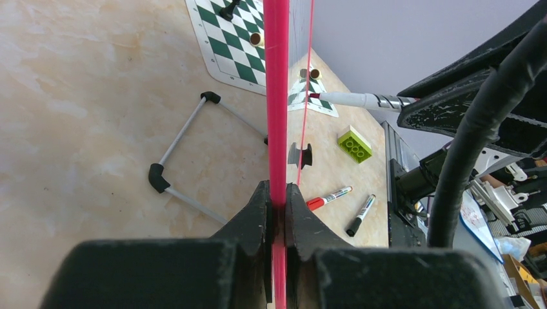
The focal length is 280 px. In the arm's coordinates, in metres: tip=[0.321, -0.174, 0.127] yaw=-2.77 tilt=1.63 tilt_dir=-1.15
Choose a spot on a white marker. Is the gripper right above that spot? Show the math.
White marker: pixel (371, 101)
Spot straight below the gripper: (185, 261)
Error right in the image ~ 0.037 m
Error up in the image ~ 0.059 m
Image right, in the arm's axes = (cos(yaw), sin(yaw)) = (cos(-2.77), sin(-2.77)) = (-0.932, -0.363)
Image up, in the arm's axes = (-sin(yaw), cos(yaw)) = (0.363, -0.932)
Move = error right * image right + error up * image up = 0.037 * (-0.932, -0.363) + 0.059 * (0.363, -0.932) = (-0.013, -0.068) m
Goal = tip + move = (0.321, -0.174) + (-0.013, -0.068) = (0.308, -0.242) m
Distance to move = sqrt((-0.013)**2 + (-0.068)**2) = 0.069 m
Lined up (within 0.02 m)? 0.069 >= 0.02, so no
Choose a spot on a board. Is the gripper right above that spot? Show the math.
Board: pixel (232, 58)
Spot straight below the gripper: (185, 261)
Error right in the image ~ -0.006 m, ignoring height (the point only appears right of the landing spot because of the viewpoint)
Error up in the image ~ 0.319 m
Image right, in the arm's axes = (cos(yaw), sin(yaw)) = (cos(-2.77), sin(-2.77)) = (-0.932, -0.363)
Image up, in the arm's axes = (-sin(yaw), cos(yaw)) = (0.363, -0.932)
Move = error right * image right + error up * image up = -0.006 * (-0.932, -0.363) + 0.319 * (0.363, -0.932) = (0.121, -0.295) m
Goal = tip + move = (0.321, -0.174) + (0.121, -0.295) = (0.442, -0.469) m
Distance to move = sqrt(0.121**2 + (-0.295)**2) = 0.319 m
Lined up (within 0.02 m)? 0.319 >= 0.02, so no
